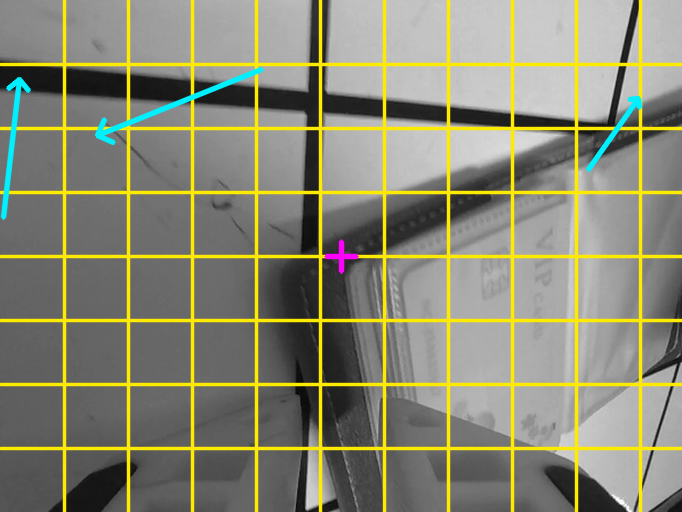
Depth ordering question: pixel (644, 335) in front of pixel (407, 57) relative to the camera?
no
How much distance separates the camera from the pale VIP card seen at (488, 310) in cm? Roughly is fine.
The depth is 11 cm.
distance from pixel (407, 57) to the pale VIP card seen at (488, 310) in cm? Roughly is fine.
Around 6 cm, point to point.
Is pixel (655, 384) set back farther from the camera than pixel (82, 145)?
yes
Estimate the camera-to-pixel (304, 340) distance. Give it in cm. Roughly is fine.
It's roughly 9 cm from the lens.
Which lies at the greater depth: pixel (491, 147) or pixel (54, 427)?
Pixel (491, 147) is the more distant one.
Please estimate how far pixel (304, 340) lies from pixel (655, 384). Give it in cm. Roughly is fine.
That's roughly 19 cm.
